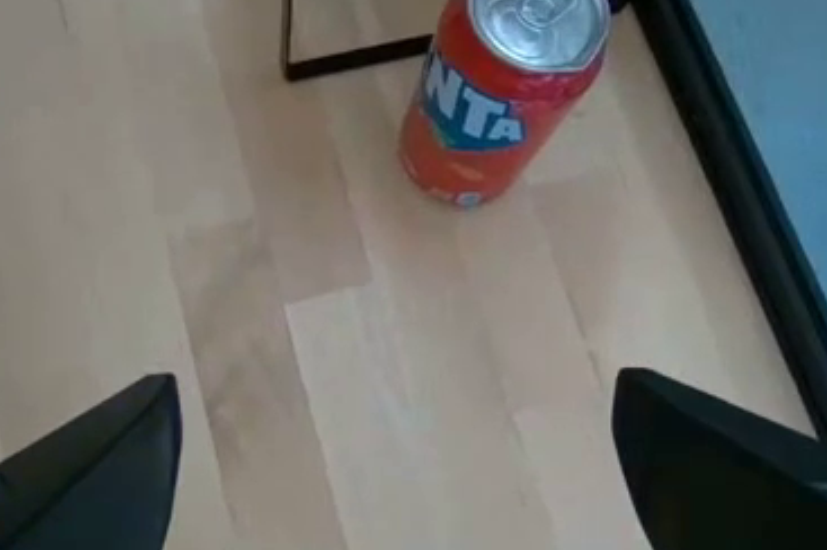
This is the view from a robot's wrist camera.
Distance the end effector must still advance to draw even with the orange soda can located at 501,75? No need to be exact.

7 inches more.

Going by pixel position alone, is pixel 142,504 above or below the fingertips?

Pixel 142,504 appears below the fingertips in the 2D image.

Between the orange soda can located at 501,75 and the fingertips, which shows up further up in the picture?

In the picture, the orange soda can located at 501,75 appears further up.

